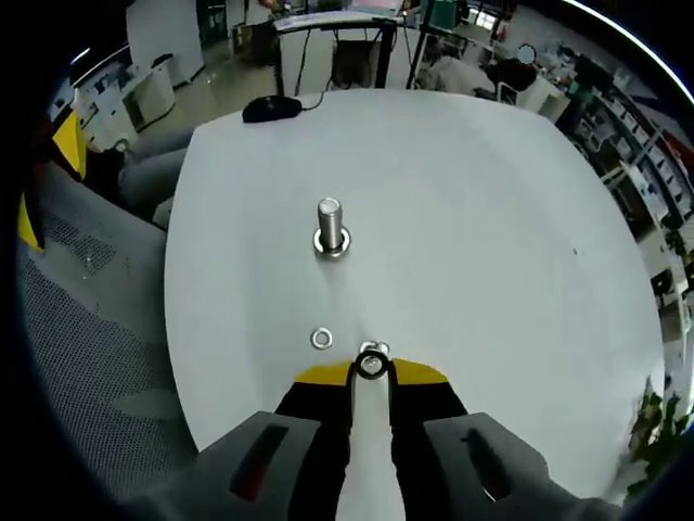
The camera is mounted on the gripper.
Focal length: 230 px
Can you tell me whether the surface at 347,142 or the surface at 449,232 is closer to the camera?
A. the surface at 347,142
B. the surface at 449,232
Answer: B
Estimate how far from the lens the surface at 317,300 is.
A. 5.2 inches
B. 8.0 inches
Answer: B
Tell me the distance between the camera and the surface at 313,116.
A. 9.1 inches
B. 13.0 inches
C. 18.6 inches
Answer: B
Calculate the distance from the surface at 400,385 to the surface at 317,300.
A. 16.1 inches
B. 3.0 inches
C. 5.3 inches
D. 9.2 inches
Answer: C
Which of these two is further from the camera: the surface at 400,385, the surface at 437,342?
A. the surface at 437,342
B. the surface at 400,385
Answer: A
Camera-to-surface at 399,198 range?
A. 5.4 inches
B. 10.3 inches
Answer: B
